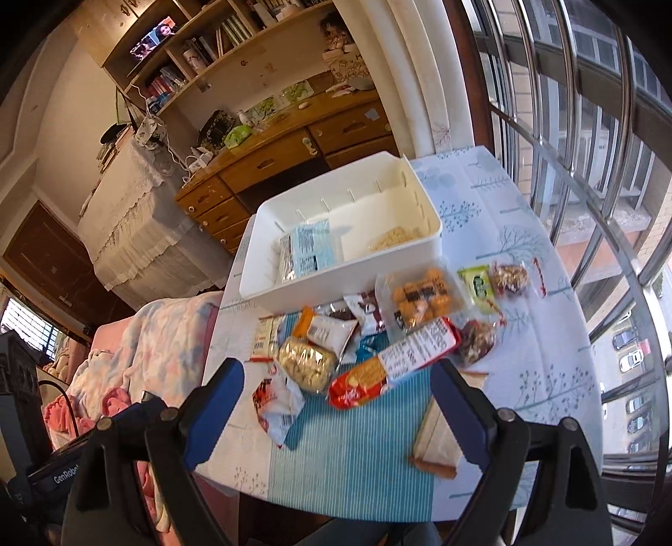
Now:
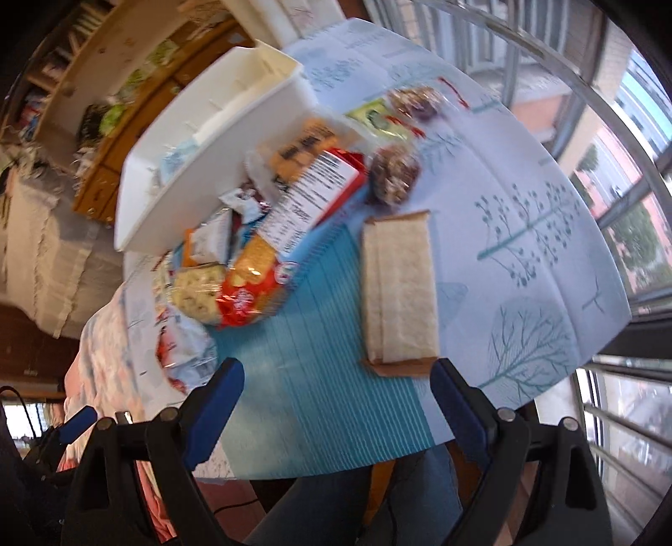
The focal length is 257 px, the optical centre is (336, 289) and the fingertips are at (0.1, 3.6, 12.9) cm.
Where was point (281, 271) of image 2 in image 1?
[385, 388]
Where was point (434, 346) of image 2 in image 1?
[456, 460]
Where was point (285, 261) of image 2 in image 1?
[390, 383]
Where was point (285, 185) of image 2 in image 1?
[402, 321]
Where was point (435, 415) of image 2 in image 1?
[438, 502]
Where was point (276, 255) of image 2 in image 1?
[386, 377]
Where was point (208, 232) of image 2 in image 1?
[333, 330]
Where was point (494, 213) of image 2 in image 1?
[529, 385]
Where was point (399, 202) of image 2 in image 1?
[471, 362]
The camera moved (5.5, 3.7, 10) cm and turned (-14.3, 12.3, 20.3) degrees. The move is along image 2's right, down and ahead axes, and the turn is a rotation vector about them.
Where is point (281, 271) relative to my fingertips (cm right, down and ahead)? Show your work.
Same point in image 1: (385, 388)
Lens distortion: too large to triangulate
Estimated depth ~ 17.9 cm
Right of the camera = (x - centre x) * depth / focal length = (281 - 336) * 17.9 / 257 = -3.8 cm
Down from the camera = (y - centre y) * depth / focal length = (271 - 289) * 17.9 / 257 = -1.3 cm
From the fingertips = (right, down, depth) - fingertips = (-3.8, -1.3, 17.9) - (0.1, 3.6, 12.9) = (-3.9, -4.9, 5.0) cm
Would closing now pinch that exact spot? no
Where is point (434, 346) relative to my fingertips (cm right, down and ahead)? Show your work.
Same point in image 1: (456, 460)
Lens distortion: too large to triangulate
Estimated depth ~ 17.6 cm
Right of the camera ~ 7.2 cm
Down from the camera ~ 4.2 cm
From the fingertips = (right, down, depth) - fingertips = (7.2, 4.2, 17.6) - (0.1, 3.6, 12.9) = (7.1, 0.6, 4.7) cm
Would closing now pinch that exact spot? no
